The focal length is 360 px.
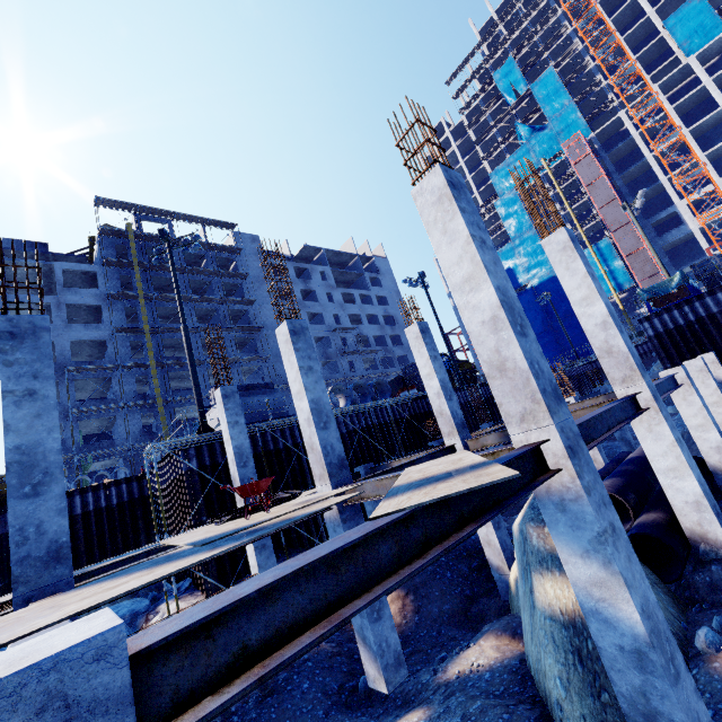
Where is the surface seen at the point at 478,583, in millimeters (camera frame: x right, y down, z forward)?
(3868, 7310, 11844)

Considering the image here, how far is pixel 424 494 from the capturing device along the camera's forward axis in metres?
3.03

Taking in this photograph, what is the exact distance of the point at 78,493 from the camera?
18.6 m

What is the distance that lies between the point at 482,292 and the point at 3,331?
7144 mm

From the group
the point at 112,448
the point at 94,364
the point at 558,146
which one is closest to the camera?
the point at 112,448

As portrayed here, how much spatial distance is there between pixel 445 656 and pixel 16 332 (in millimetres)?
10745

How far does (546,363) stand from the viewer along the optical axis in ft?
16.1

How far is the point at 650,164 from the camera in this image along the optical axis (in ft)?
162

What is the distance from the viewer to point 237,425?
40.1ft

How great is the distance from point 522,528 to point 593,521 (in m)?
3.39

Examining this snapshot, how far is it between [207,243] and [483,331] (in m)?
48.6

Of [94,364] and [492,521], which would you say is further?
[94,364]

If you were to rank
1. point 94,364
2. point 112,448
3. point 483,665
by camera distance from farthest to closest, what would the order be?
point 94,364, point 112,448, point 483,665

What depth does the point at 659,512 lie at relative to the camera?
800 cm

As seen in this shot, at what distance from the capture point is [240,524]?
541 cm

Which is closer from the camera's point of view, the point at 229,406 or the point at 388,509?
the point at 388,509

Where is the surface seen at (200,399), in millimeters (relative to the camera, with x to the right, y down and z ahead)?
(-7529, 1823, 16906)

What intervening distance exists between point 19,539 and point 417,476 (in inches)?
209

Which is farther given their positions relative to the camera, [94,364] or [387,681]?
[94,364]

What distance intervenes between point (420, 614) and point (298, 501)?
303 inches

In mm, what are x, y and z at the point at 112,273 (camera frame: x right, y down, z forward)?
(-27067, -9513, 39281)

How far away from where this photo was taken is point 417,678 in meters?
8.05

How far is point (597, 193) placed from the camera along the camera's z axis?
51.9 m
